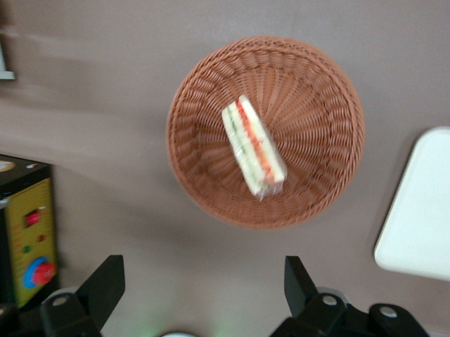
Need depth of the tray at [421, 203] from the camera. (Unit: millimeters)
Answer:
467 mm
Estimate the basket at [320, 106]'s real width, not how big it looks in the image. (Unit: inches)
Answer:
11.3 in
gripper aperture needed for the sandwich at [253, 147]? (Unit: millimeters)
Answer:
55 mm
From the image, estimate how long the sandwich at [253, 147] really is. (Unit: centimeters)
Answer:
14.8 cm
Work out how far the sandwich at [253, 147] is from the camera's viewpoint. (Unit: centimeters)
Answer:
37.0 cm
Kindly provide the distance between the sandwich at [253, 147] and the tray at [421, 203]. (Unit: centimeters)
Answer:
32.7 cm
